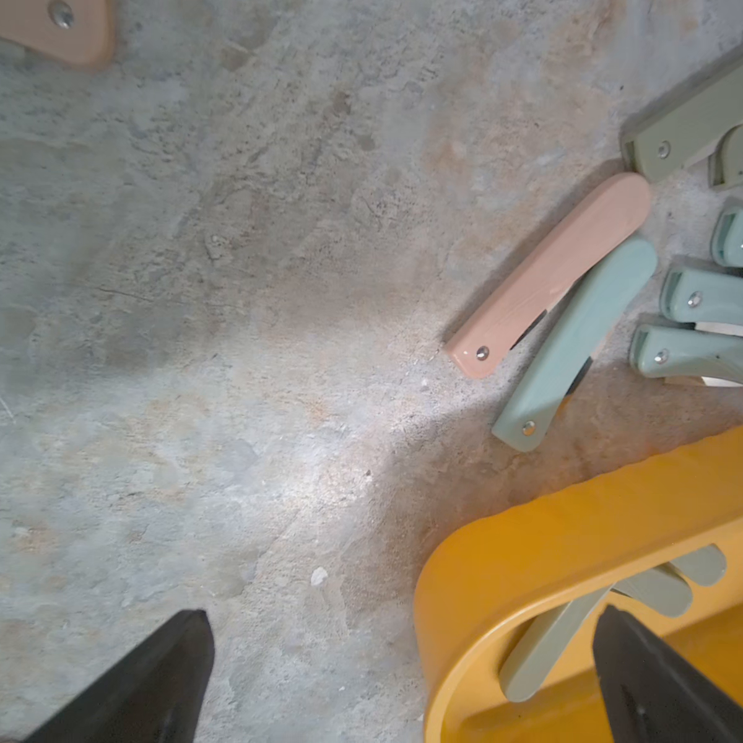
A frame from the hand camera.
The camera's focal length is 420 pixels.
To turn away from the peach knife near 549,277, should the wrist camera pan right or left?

left

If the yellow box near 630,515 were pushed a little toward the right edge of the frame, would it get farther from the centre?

yes

